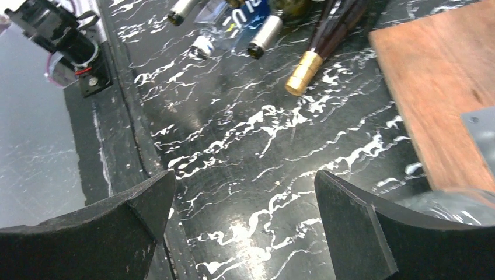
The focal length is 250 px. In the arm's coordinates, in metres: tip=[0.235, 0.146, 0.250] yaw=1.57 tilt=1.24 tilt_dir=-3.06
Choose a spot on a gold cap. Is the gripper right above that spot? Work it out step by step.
Gold cap: pixel (304, 72)
Spot straight below the gripper: (279, 211)
Gap right in the picture: about 0.051 m
Gap up in the picture: about 0.190 m
Picture right, in the arm's axes = (cos(yaw), sin(yaw)) = (cos(1.57), sin(1.57)) = (0.001, 1.000)
Picture up, in the arm's axes = (-sin(yaw), cos(yaw)) = (-1.000, 0.001)
Move = gap right * picture right + gap up * picture up = 0.051 * (0.001, 1.000) + 0.190 * (-1.000, 0.001) = (-0.190, 0.051) m
Goal = tip + move = (0.235, 0.146) + (-0.190, 0.051) = (0.045, 0.197) m
Distance to move = sqrt((-0.190)^2 + 0.051^2) = 0.197 m
Lined up (within 0.02 m)? 0.197 >= 0.02, so no
